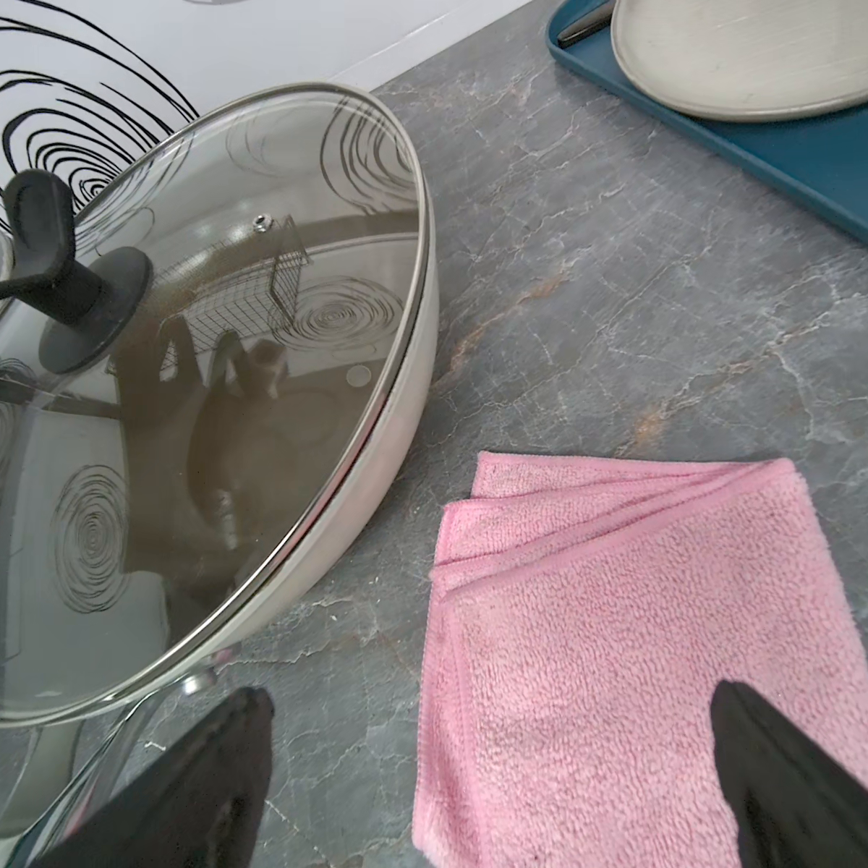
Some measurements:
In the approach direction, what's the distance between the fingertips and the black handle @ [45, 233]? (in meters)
~0.143 meters

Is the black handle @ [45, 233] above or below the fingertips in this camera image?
above

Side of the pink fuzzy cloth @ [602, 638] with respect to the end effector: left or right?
right

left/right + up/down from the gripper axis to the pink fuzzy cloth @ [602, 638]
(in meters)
right 0.041 meters, then down 0.062 meters

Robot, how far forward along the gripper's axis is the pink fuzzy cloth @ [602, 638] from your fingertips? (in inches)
~2.8 inches

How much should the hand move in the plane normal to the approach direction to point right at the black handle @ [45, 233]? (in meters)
left 0.181 meters, then up 0.068 meters

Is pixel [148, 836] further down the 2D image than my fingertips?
yes

